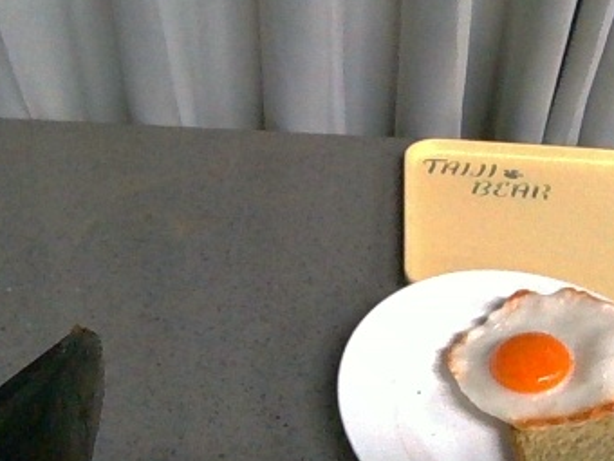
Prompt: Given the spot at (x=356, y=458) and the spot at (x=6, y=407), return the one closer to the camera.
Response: the spot at (x=6, y=407)

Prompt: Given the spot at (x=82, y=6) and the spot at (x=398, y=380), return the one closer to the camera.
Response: the spot at (x=398, y=380)

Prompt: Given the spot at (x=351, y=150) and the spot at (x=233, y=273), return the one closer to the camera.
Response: the spot at (x=233, y=273)

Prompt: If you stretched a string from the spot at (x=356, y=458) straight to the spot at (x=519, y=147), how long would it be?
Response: ~37.8 centimeters

